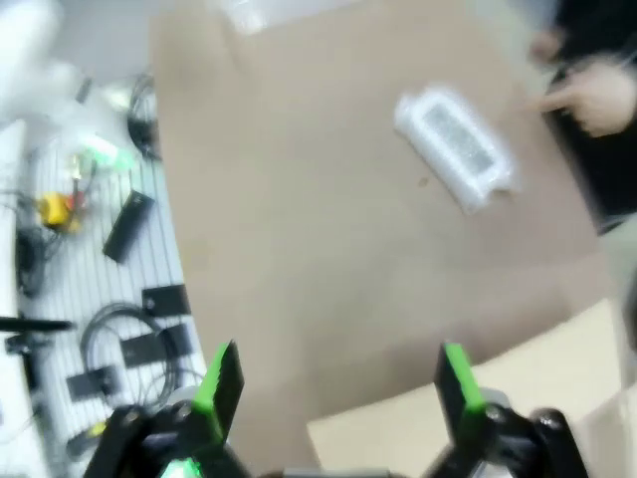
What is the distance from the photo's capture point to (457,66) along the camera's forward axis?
0.50m

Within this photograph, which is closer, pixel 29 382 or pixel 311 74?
pixel 311 74

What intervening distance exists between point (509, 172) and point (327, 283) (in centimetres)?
27.4

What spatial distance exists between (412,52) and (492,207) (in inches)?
11.21

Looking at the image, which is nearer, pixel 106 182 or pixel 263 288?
pixel 263 288

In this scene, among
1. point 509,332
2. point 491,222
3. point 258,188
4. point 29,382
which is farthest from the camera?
point 29,382

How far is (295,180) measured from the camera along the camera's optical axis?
49.3 cm

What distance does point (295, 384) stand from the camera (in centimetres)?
43.8

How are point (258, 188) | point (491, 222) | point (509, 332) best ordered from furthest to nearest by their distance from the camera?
point (258, 188)
point (491, 222)
point (509, 332)

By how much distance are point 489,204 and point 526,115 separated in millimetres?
175

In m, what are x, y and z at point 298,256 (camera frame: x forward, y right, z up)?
(0.471, -0.026, -0.011)

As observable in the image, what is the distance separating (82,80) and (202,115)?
285 millimetres

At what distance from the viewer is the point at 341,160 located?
0.49m

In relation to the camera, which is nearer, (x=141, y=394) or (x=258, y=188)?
(x=258, y=188)

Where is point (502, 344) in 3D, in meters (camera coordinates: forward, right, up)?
(0.415, 0.238, -0.124)

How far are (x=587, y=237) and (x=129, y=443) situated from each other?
568 mm

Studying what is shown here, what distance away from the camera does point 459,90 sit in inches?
19.42

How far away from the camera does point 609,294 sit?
0.40 m

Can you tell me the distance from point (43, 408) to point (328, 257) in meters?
0.76

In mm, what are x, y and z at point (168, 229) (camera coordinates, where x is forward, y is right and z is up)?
(665, -292, 36)

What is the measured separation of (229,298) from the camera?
471mm

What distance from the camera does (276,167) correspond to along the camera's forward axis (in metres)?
0.50

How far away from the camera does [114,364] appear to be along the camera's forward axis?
616 mm
